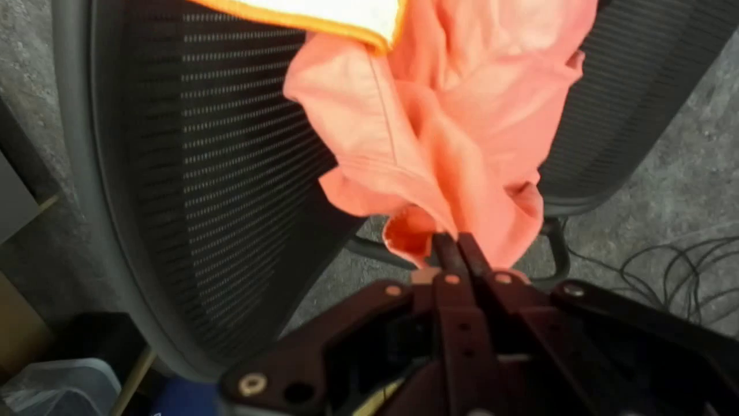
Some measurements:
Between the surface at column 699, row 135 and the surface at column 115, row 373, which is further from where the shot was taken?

surface at column 115, row 373

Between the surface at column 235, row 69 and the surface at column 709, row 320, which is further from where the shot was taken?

surface at column 709, row 320

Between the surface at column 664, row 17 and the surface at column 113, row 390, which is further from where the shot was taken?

surface at column 113, row 390

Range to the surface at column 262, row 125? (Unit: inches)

11.4

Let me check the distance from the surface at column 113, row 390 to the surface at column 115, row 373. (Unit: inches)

2.6

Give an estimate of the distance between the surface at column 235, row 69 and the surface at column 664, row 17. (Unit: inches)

25.1

